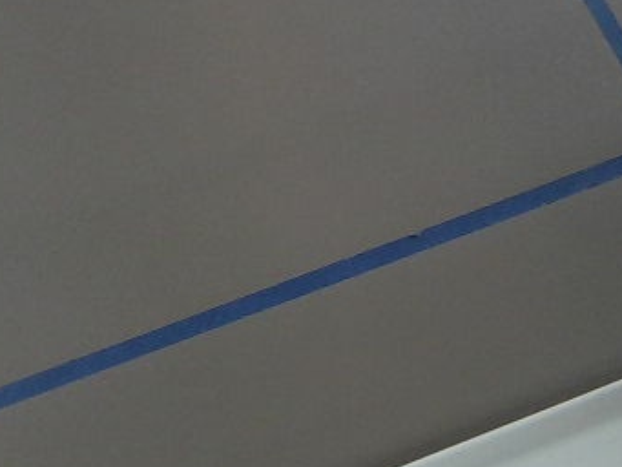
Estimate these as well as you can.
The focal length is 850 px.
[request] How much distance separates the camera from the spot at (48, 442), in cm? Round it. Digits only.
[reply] 38
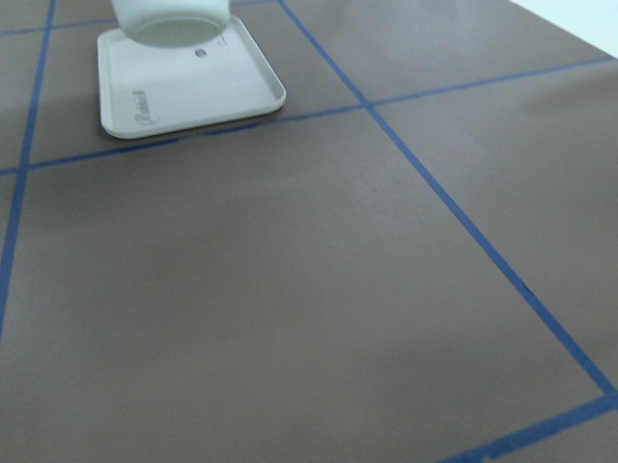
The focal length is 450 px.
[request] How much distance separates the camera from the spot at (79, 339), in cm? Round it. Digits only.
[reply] 33
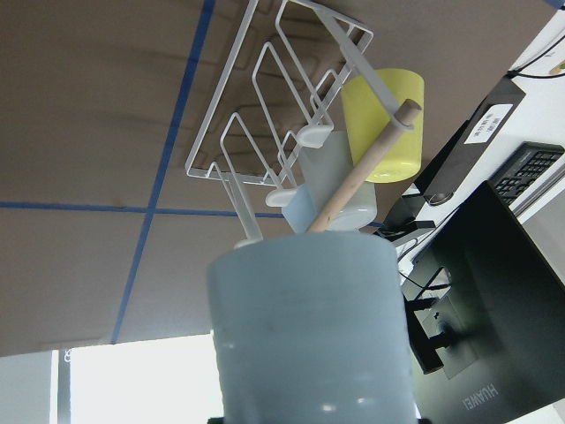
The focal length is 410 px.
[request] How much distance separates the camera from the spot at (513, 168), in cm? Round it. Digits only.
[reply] 90
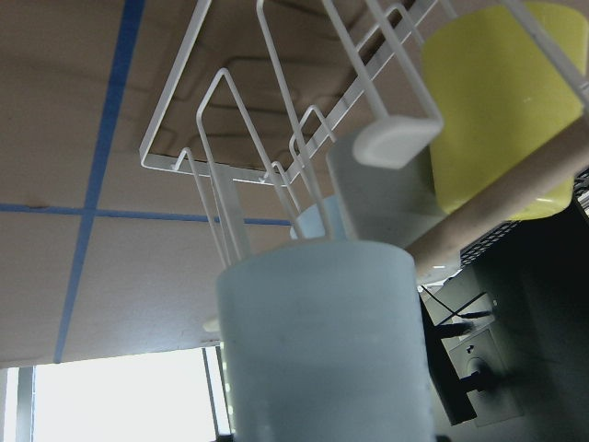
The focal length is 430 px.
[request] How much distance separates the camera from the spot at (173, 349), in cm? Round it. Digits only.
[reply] 72
